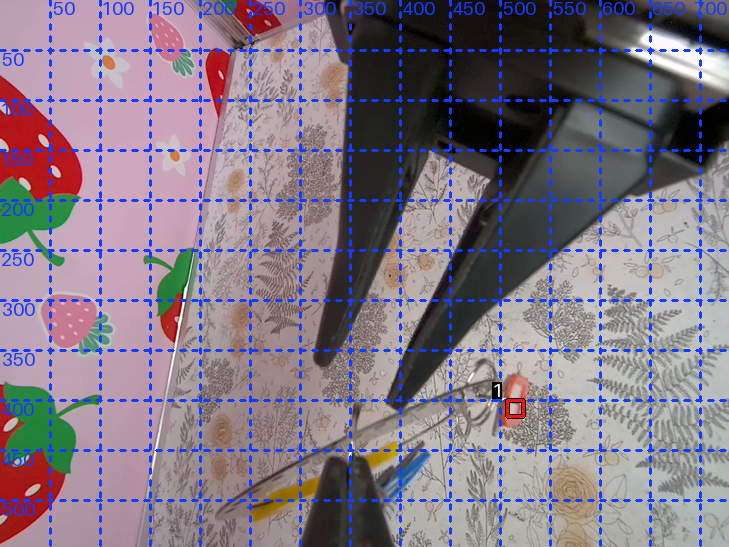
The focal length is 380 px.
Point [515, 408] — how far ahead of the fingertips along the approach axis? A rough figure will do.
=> Approximately 20 cm.
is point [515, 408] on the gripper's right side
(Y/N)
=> Y.
